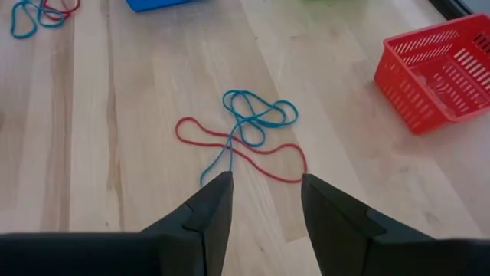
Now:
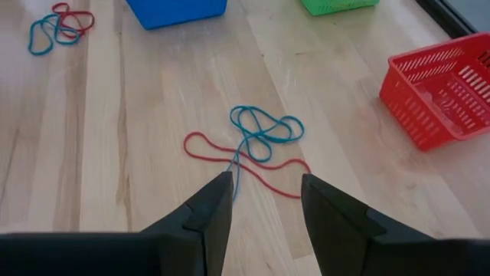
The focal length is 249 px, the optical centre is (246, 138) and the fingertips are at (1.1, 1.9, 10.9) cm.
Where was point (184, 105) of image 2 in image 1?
[175, 90]
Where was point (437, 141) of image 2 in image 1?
[431, 124]
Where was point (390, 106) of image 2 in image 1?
[385, 89]
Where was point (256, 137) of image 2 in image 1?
[249, 122]
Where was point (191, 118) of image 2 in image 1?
[183, 103]
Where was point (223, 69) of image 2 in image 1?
[215, 52]
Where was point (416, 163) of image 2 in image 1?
[409, 146]
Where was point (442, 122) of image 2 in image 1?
[437, 104]
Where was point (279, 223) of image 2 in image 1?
[273, 207]
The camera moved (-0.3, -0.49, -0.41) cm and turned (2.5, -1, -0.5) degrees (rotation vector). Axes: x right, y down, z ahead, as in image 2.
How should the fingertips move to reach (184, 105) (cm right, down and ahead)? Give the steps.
Match in image 1: (175, 90)
Lens distortion: small
Without the rotation = (175, 90) rotated by (-2.5, 1, 0.5) degrees = (181, 101)
Shift in y = 101 − 105 = -4 px, too small to triangulate
Depth by eye ≈ 30.3 cm
Right of the camera = (x − centre x) × depth / focal length = (184 − 246) × 30.3 / 249 = -7.5 cm
Down from the camera = (y − centre y) × depth / focal length = (105 − 138) × 30.3 / 249 = -4.0 cm
From the fingertips = (right, down, depth) − fingertips = (-7.5, -4.0, 30.3) − (1.1, 1.9, 10.9) = (-8.6, -5.9, 19.4) cm
Is that point where the fingertips would close? no
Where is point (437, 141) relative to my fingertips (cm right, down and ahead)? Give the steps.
Match in image 1: (431, 124)
Lens distortion: small
Without the rotation = (431, 124) rotated by (-2.5, 1, 0.5) degrees = (438, 136)
Shift in y = 136 − 141 = -5 px, too small to triangulate
Depth by eye ≈ 25.4 cm
Right of the camera ≈ 19.8 cm
Down from the camera ≈ 0.3 cm
From the fingertips = (right, down, depth) − fingertips = (19.8, 0.3, 25.4) − (1.1, 1.9, 10.9) = (18.7, -1.6, 14.5) cm
Is that point where the fingertips would close? no
